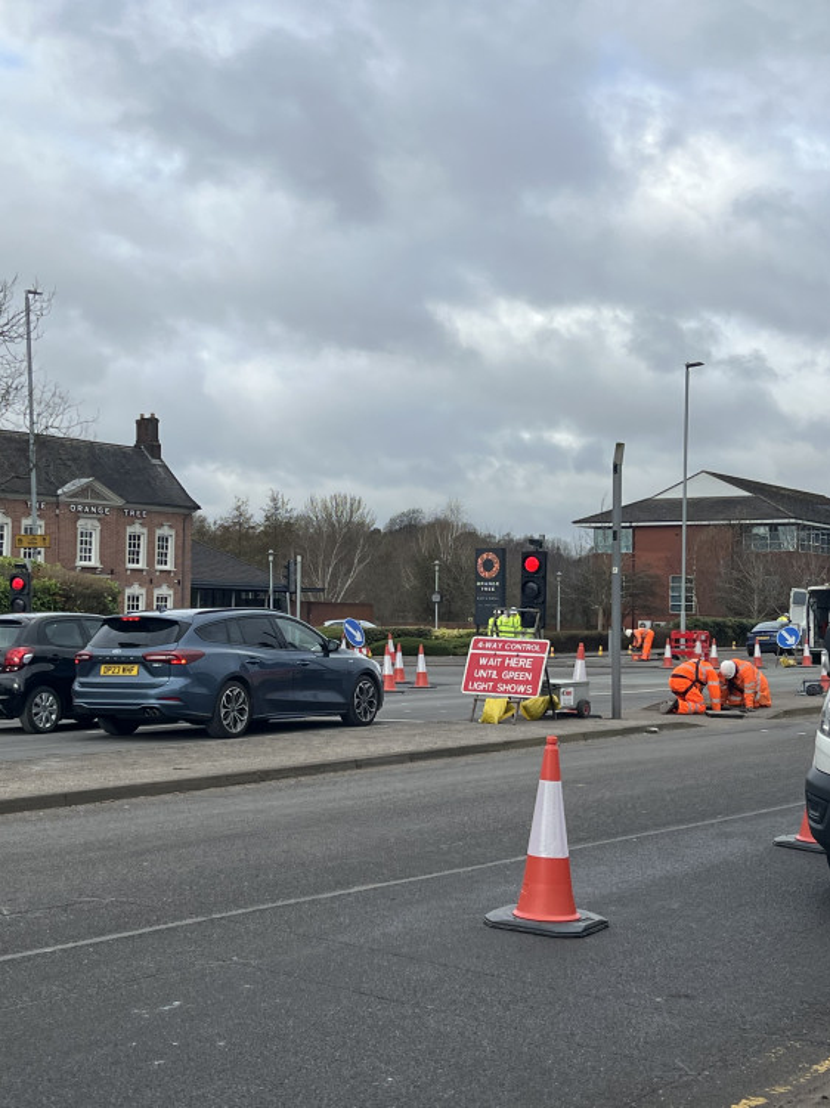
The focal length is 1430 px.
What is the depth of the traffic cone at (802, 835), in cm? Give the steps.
Edge pixels: (772, 842), (818, 843)
Physical size ≈ 30.6 cm
Size in the image = sqrt((818 - 772)^2 + (843 - 842)^2) = 46 px
Depth = focal length * physical size / size in the image = 1430 * 30.6 / 46 = 951.3 cm
